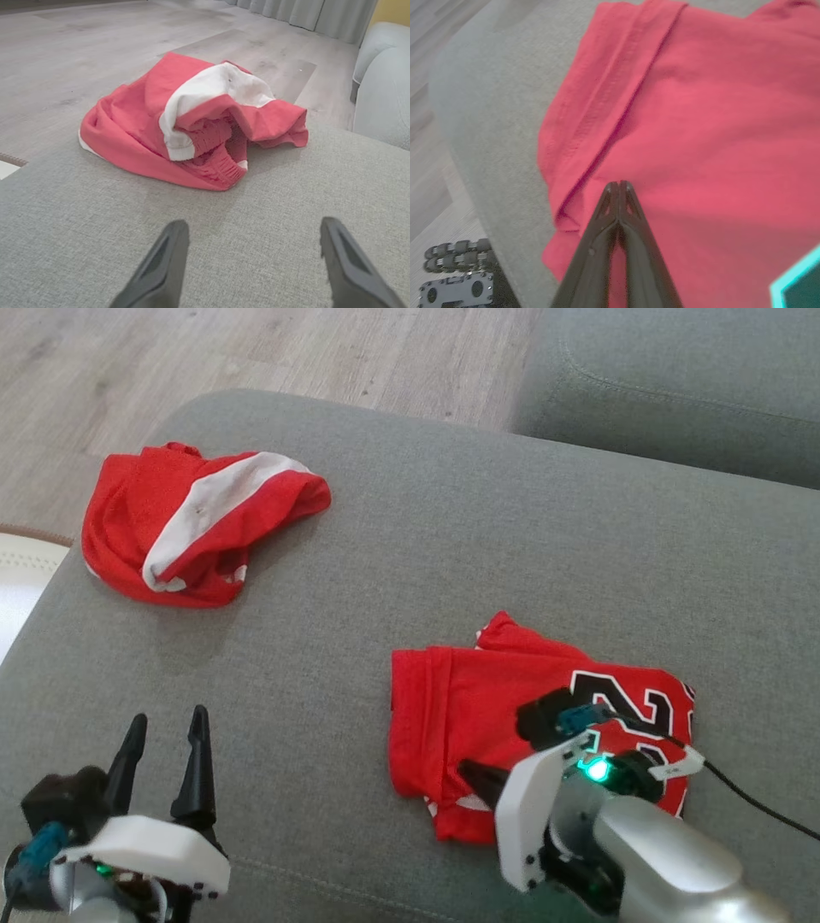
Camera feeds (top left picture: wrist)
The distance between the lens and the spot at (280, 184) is 30.7 centimetres.
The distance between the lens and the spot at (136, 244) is 23.2 centimetres.
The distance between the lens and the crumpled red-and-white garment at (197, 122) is 24.5 centimetres.
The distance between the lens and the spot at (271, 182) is 30.9 centimetres.
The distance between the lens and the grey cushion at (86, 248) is 22.8 centimetres.
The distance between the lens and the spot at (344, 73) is 235.8 centimetres.
